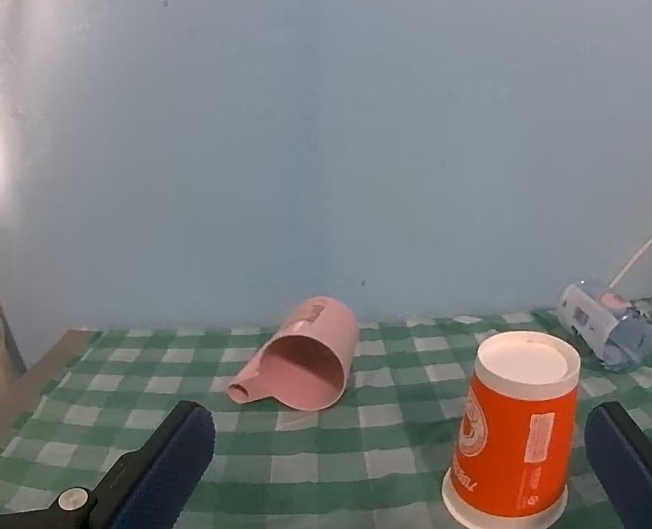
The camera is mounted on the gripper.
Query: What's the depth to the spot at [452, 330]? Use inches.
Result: 18.7
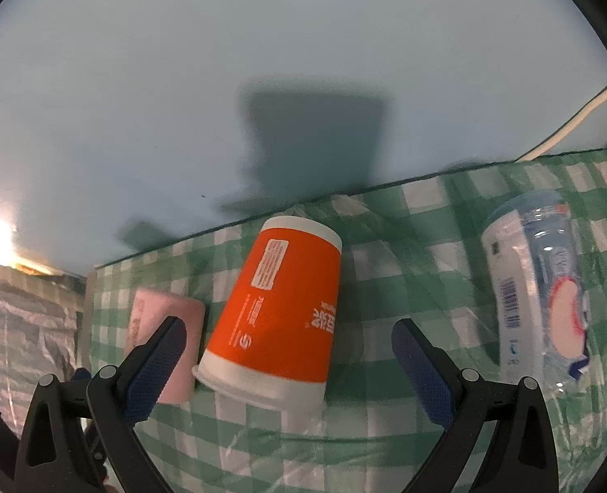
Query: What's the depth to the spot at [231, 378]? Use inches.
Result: 4.0
